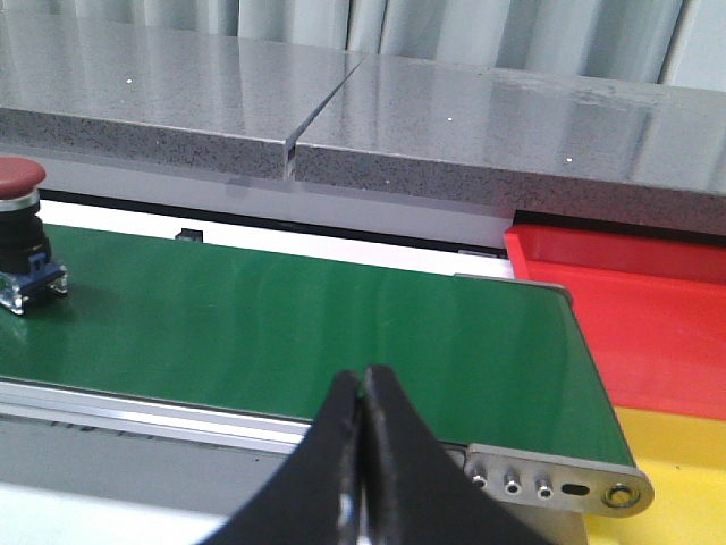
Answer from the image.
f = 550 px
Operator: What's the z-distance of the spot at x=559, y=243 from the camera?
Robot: roughly 53.7 cm
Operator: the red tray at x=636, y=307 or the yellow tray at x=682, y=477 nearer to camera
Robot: the yellow tray
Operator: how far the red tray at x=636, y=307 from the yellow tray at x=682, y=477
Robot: roughly 19.6 cm
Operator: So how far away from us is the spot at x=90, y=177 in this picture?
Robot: roughly 58.9 cm
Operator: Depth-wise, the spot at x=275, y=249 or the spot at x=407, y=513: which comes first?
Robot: the spot at x=407, y=513
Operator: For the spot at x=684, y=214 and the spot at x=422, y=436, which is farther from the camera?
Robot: the spot at x=684, y=214
